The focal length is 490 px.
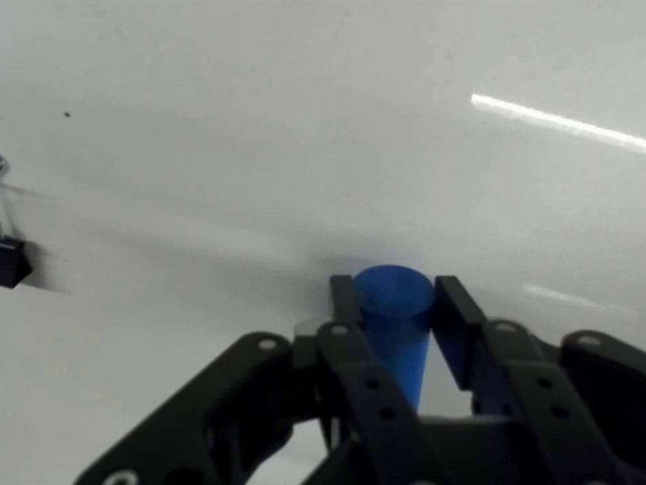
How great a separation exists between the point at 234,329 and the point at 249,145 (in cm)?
8.9

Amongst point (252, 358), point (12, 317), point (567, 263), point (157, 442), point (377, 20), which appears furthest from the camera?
point (12, 317)

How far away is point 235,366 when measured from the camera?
0.361 ft

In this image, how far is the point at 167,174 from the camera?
0.640 feet

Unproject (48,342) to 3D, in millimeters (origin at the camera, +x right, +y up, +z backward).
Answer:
(-139, -51, -245)

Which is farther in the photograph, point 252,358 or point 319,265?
point 319,265

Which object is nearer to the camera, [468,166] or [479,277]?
[468,166]

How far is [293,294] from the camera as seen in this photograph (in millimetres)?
215

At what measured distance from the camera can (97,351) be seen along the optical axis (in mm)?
245

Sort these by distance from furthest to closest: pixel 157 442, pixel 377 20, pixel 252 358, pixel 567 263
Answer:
pixel 567 263
pixel 377 20
pixel 252 358
pixel 157 442

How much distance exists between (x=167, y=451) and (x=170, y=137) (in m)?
0.132

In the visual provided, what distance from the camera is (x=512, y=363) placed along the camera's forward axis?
0.108m

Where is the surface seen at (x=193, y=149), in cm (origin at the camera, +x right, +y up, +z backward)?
(-5.0, 3.6, -18.9)

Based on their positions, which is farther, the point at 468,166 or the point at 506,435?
the point at 468,166

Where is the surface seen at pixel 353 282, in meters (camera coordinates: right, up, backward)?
(0.010, -0.013, -0.160)

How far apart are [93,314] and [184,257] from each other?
0.061 metres

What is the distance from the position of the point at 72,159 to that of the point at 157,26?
6.6 cm

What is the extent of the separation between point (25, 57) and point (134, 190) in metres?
0.060

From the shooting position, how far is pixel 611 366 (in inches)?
4.46

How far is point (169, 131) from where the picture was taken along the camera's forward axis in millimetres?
187

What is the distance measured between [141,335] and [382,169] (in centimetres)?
14.2

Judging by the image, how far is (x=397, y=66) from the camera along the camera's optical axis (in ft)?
0.549

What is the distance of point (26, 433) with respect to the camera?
0.924 feet
